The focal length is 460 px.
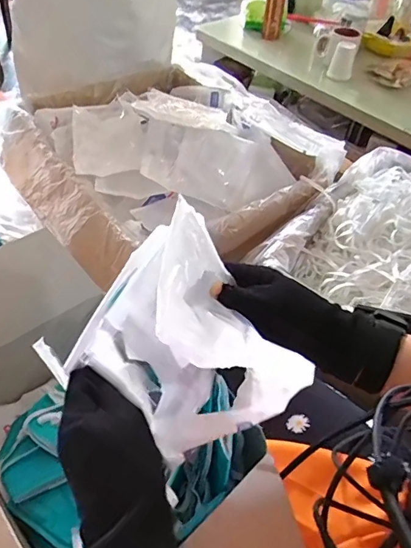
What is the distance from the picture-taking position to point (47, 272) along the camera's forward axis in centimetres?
46.7

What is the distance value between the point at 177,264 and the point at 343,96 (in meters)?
1.22

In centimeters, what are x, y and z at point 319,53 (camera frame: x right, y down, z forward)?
(34.7, -67.3, 140.6)

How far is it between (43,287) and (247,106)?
659 mm

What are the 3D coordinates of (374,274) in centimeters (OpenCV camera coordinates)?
(24.6, 0.0, 68.3)

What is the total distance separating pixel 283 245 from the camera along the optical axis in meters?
0.69

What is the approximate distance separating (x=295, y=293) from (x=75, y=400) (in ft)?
0.74

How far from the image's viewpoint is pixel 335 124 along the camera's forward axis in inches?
53.62

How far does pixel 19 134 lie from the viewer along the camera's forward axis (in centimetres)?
84.2

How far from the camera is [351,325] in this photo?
0.42 m

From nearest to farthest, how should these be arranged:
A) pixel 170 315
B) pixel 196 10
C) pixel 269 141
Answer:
pixel 170 315 < pixel 269 141 < pixel 196 10

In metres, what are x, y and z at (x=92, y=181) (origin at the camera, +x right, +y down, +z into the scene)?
(-0.191, -0.156, 0.761)

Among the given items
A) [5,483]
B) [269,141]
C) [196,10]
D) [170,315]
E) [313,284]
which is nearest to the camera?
[170,315]

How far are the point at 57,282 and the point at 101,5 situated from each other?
651 mm

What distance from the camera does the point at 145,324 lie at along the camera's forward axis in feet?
1.10

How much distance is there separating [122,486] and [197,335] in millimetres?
106

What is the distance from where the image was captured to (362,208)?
28.94 inches

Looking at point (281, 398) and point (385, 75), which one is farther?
point (385, 75)

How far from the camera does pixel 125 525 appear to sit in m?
0.27

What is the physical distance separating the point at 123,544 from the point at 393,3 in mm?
1676

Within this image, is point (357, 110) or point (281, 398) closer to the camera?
point (281, 398)

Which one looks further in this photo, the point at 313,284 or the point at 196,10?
the point at 196,10

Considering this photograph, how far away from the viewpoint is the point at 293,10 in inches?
61.01
